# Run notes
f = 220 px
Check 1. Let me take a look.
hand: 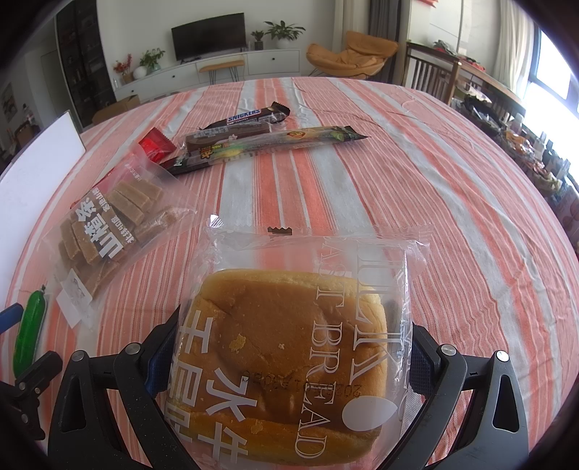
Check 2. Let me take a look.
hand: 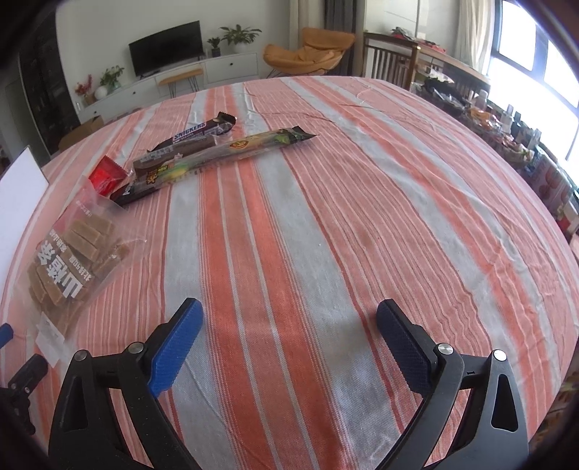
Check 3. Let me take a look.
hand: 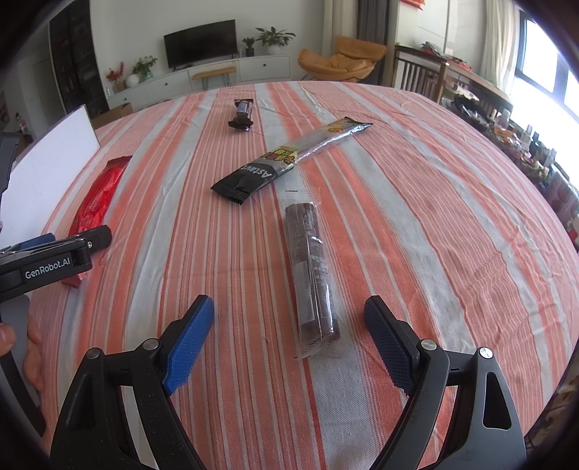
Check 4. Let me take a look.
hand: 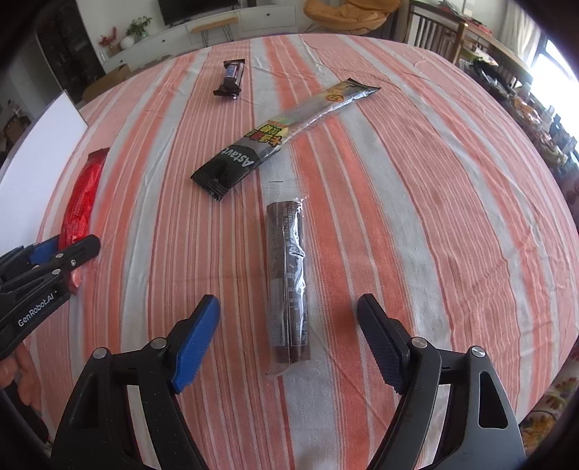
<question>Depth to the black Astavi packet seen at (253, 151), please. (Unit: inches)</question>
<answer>Approximately 6.0 inches</answer>
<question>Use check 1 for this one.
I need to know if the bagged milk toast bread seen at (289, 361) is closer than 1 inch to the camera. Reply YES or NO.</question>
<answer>NO</answer>
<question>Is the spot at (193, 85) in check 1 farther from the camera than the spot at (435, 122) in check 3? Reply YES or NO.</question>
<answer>YES</answer>
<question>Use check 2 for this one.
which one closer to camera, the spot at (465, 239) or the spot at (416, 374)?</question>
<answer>The spot at (416, 374)</answer>
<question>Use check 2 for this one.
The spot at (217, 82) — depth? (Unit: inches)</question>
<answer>Approximately 78.9 inches</answer>
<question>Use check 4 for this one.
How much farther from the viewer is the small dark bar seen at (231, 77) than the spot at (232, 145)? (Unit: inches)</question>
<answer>Approximately 1.8 inches</answer>
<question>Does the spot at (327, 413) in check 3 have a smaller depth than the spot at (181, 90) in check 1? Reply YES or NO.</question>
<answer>YES</answer>
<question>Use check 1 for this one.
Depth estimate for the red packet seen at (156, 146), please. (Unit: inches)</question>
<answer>Approximately 8.0 inches</answer>
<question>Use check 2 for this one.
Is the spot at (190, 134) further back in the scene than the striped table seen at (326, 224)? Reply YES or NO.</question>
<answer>YES</answer>
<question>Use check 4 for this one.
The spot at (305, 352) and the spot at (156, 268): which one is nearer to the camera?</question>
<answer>The spot at (305, 352)</answer>
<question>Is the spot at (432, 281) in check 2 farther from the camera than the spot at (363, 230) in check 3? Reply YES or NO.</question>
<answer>NO</answer>
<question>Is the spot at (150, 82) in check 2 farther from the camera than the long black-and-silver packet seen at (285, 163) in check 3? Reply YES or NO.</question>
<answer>YES</answer>
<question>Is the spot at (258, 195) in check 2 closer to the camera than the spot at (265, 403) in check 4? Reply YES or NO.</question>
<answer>NO</answer>
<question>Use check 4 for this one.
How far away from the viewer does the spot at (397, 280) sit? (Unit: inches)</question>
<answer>Approximately 4.8 inches</answer>
